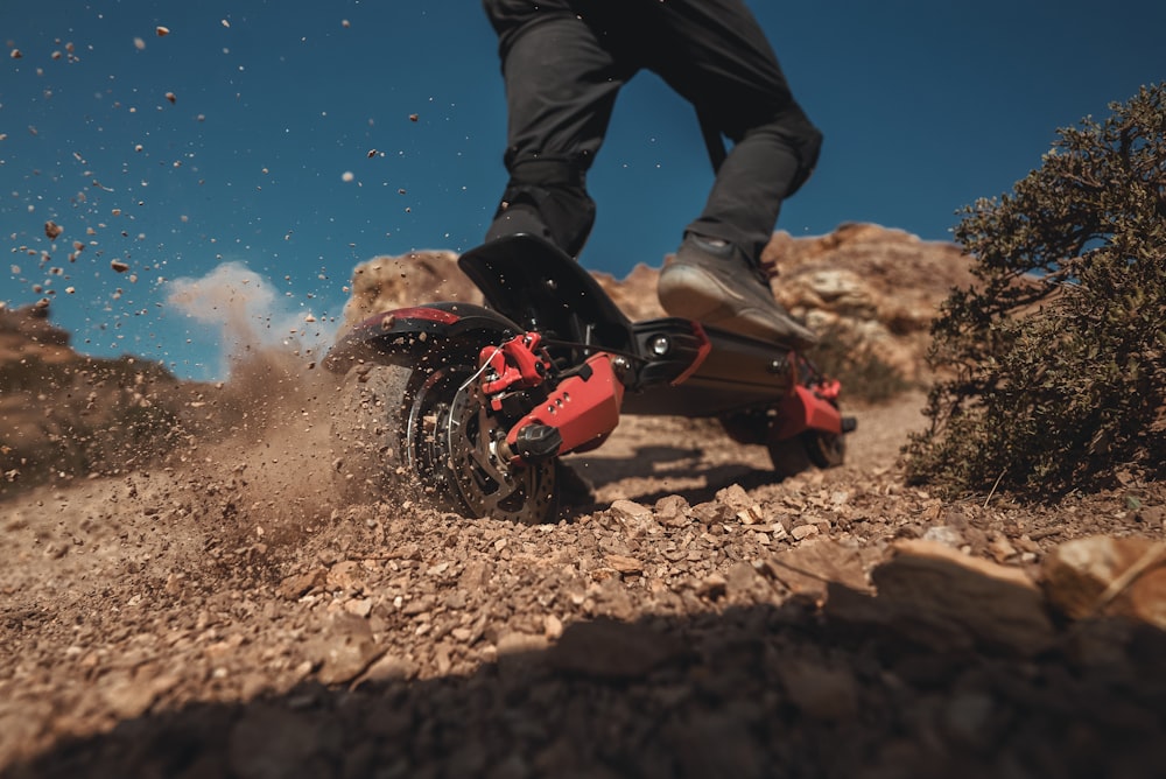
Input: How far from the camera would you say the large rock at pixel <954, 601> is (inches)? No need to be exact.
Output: 20 inches
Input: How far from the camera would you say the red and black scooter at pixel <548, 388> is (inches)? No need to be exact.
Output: 37 inches
